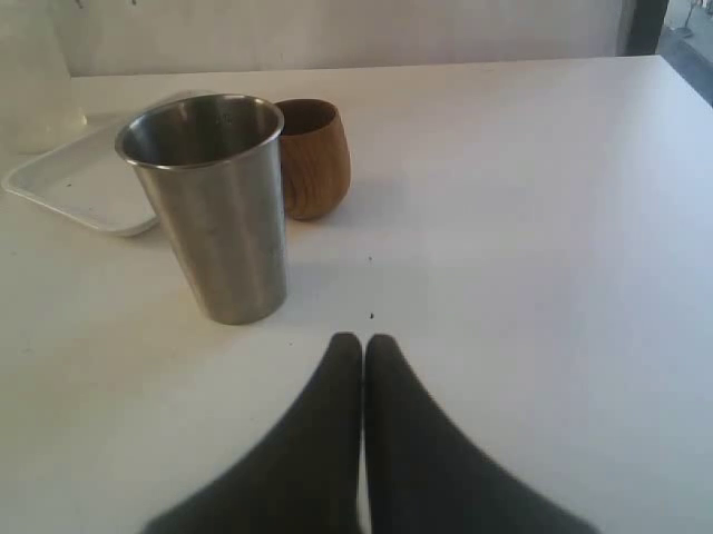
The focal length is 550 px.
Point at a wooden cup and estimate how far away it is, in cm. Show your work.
Pixel: (314, 156)
Endpoints: (311, 99), (319, 217)
Size in the image = sqrt((319 - 311)^2 + (217 - 99)^2) = 118 px
True size ≈ 9.0 cm
Depth = focal length * true size / size in the image = 550 * 9.0 / 118 = 41.9 cm
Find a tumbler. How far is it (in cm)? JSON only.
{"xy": [212, 211], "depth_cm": 27.7}
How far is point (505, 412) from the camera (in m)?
0.280
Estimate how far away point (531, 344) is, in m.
0.316
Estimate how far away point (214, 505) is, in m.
0.059
